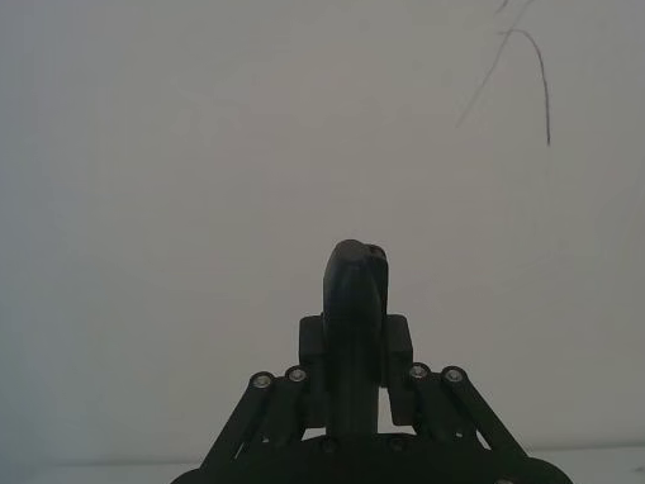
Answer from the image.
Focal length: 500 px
How much farther into the scene does the point at (x=472, y=259) lie than the point at (x=268, y=385)?
a. 35.0 cm b. 20.4 cm c. 60.1 cm
-> a
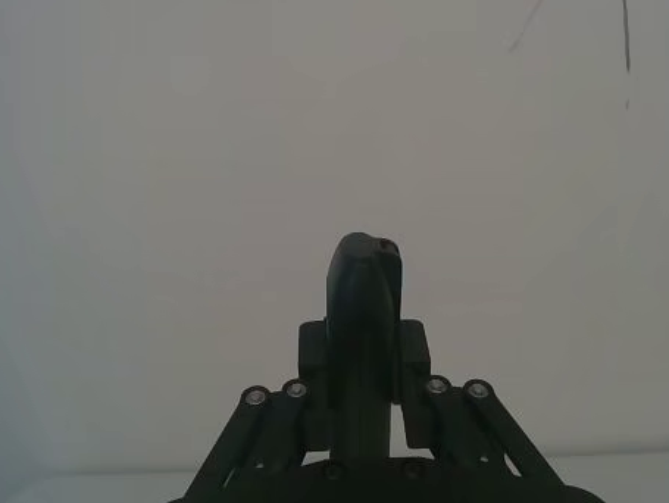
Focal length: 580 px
How much farther into the scene does the point at (x=16, y=412) lie than the point at (x=240, y=15)?
a. 50.0 cm b. 19.6 cm c. 12.3 cm d. 31.3 cm
-> b
